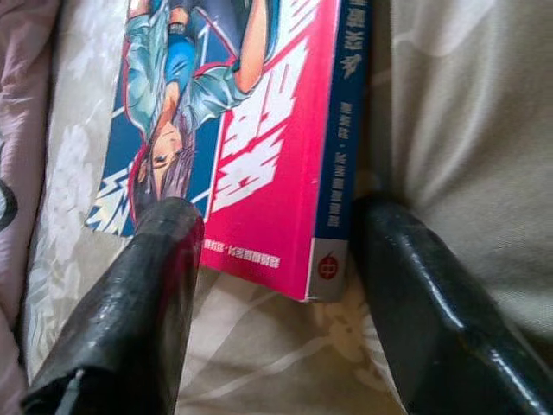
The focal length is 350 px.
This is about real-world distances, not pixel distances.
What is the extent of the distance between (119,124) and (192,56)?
0.255 feet

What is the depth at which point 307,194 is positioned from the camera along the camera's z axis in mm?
91

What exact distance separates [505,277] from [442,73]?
4.4cm

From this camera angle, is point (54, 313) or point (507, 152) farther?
point (54, 313)

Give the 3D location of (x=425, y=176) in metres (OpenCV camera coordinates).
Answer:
(0.034, -0.006, 0.076)

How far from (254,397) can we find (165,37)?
0.536 feet

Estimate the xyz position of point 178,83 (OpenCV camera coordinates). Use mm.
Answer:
(-46, -59, 167)

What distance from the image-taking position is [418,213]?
8.0 cm

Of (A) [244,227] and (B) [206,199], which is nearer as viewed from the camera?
(A) [244,227]

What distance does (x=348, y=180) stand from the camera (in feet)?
0.295

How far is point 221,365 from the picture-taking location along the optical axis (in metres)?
0.127

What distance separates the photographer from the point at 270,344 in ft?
0.358

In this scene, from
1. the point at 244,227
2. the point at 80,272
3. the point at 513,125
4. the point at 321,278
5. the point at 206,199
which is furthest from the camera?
the point at 80,272

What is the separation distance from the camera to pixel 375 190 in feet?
0.298

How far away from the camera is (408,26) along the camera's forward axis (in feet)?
0.259

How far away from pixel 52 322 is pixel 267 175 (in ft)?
1.020

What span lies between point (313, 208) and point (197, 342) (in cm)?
8.1

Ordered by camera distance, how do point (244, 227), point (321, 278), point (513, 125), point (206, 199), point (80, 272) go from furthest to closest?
1. point (80, 272)
2. point (206, 199)
3. point (244, 227)
4. point (321, 278)
5. point (513, 125)

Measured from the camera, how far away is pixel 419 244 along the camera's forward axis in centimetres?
7.3

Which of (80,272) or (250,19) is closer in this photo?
(250,19)

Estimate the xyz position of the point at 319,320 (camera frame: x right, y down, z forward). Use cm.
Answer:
(1.3, 3.4, 10.1)

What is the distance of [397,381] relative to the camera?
0.080 metres

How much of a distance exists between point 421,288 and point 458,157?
0.028m
